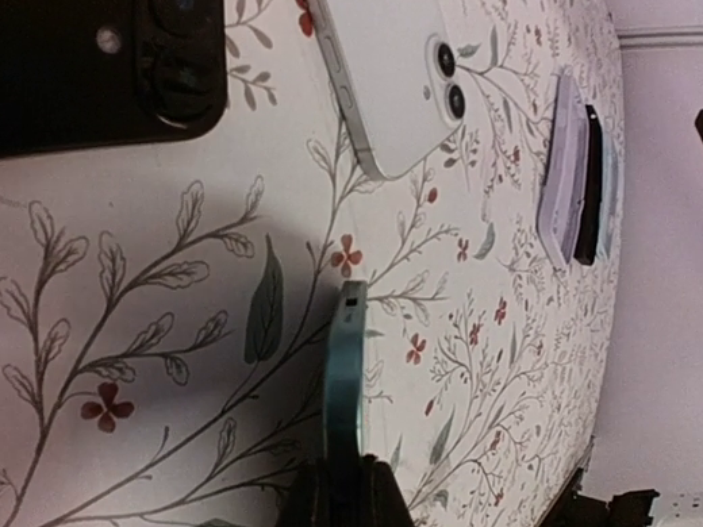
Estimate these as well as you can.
Input: Checking: how far is point (245, 80) from my camera right now?
Output: Approximately 112 mm
Input: I'd like to know which is nearer the camera: point (73, 373) or point (180, 485).
Output: Point (73, 373)
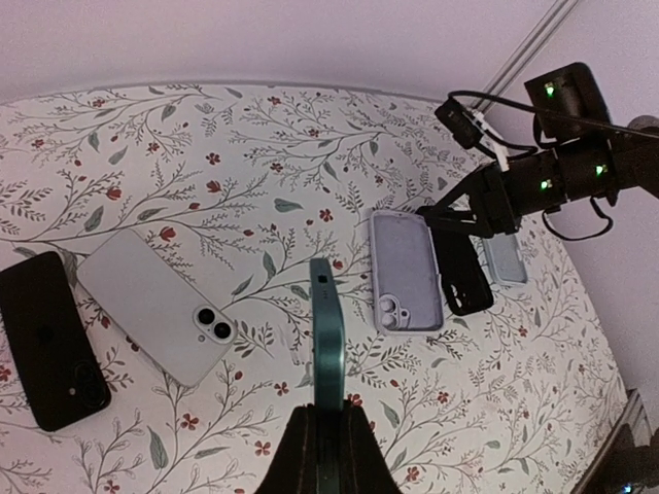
Input: Checking: how far is point (395, 290) from my camera right now?
Output: Approximately 377 mm
Input: I'd like to know which is nearer the camera: point (238, 473) or point (338, 112).
Output: Point (238, 473)
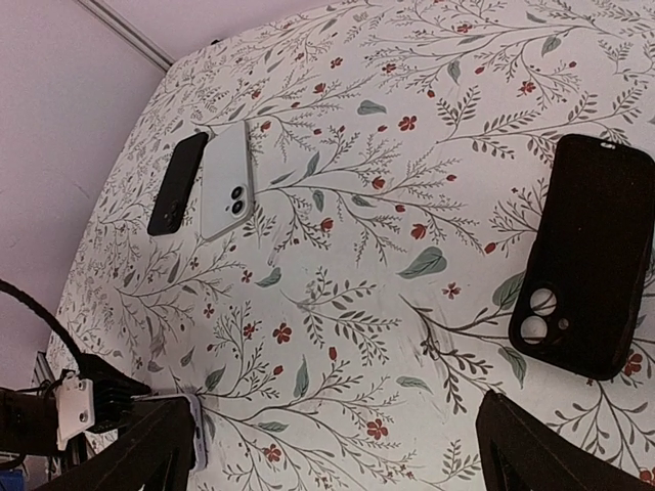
Input: Checking: how far is point (231, 92) from my camera right now?
Output: Approximately 450 mm
Input: I'd like to know which is nearer the camera: point (432, 462) or point (237, 143).
Output: Point (432, 462)
